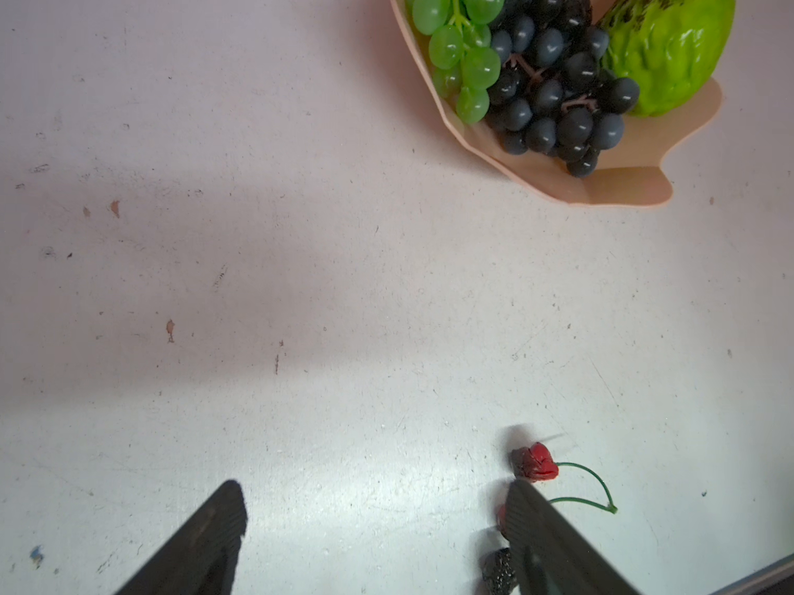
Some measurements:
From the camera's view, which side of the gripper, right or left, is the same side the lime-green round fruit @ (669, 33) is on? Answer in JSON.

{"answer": "right"}

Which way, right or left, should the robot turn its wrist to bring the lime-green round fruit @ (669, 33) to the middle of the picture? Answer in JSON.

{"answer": "right"}

